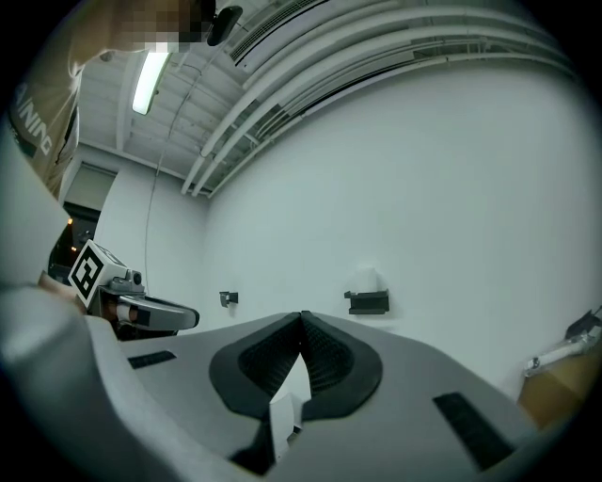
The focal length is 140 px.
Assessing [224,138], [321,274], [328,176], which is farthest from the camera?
[224,138]

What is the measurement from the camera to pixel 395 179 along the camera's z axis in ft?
1.91

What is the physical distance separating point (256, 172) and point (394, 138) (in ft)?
4.01

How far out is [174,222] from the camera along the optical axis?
1556 mm

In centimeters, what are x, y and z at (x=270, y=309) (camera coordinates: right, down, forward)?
(-20.7, 44.5, 86.1)

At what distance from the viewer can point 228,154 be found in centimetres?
166.6

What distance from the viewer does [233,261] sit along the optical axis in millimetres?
1224

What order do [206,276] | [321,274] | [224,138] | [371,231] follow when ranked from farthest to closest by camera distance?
[206,276], [224,138], [321,274], [371,231]

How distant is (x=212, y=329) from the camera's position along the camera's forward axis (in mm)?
1308

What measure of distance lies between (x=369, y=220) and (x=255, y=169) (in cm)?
126.2

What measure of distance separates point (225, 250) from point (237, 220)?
1.116 feet

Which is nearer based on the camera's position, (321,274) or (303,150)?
(321,274)

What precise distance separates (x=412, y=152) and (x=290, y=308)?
106.5cm

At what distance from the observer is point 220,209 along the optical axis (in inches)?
66.20

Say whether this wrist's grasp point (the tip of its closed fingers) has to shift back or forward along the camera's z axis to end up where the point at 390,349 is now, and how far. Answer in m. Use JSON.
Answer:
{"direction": "back", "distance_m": 0.055}

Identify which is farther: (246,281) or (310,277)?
(246,281)

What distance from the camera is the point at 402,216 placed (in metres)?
0.54

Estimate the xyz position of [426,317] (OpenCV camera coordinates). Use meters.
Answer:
(0.483, 0.300, 0.408)

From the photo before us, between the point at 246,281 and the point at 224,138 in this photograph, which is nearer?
the point at 246,281

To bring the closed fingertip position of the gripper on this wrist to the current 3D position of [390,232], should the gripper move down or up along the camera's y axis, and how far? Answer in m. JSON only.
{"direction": "up", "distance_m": 0.091}

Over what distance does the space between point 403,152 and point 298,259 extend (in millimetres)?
810

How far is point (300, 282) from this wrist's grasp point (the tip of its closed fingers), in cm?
68.9

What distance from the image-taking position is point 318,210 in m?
0.80

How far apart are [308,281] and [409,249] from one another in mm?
511

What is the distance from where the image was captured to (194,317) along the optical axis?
14.9 centimetres

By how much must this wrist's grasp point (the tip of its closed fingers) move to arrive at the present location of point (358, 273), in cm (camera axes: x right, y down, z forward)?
(22.9, 7.6, 42.3)

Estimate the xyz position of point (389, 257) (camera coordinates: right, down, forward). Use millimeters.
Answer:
(371, 71, 545)
